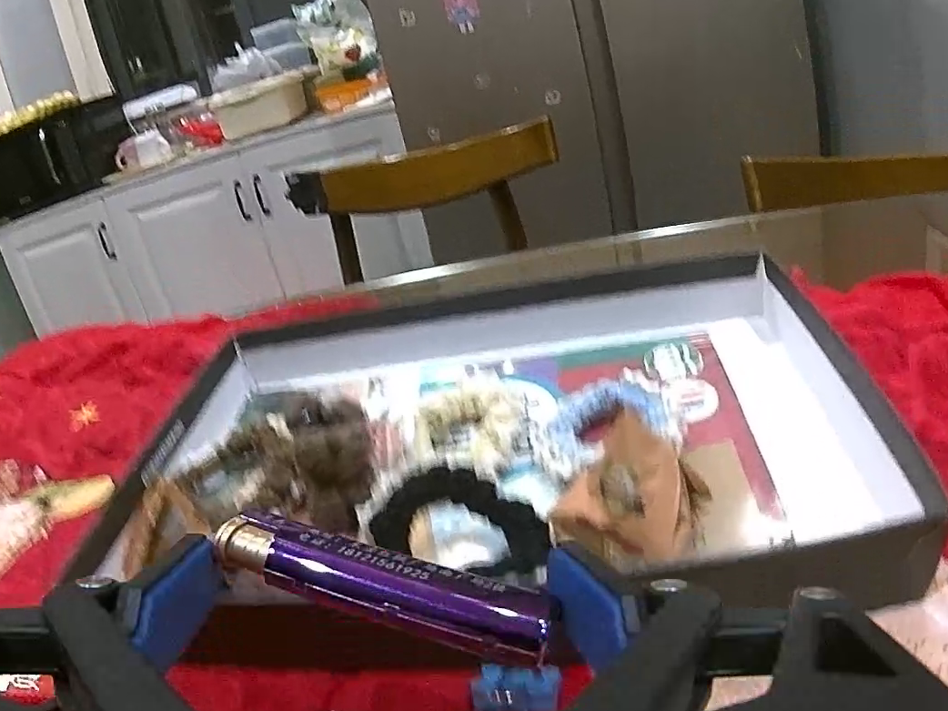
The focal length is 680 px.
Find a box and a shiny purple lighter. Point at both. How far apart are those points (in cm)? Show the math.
Box: pixel (844, 388), depth ~ 23.8 cm
Shiny purple lighter: pixel (389, 580), depth ~ 12.8 cm
Offset in the image plane ~ 19.7 cm
Depth offset = 23.8 - 12.8 = 11.0 cm
Straight-line distance = sqrt(offset in the image plane**2 + depth offset**2) = sqrt(19.7**2 + 11.0**2) = 22.6 cm
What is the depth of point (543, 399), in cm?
33.1
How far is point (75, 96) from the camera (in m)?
2.079
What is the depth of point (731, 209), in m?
1.321
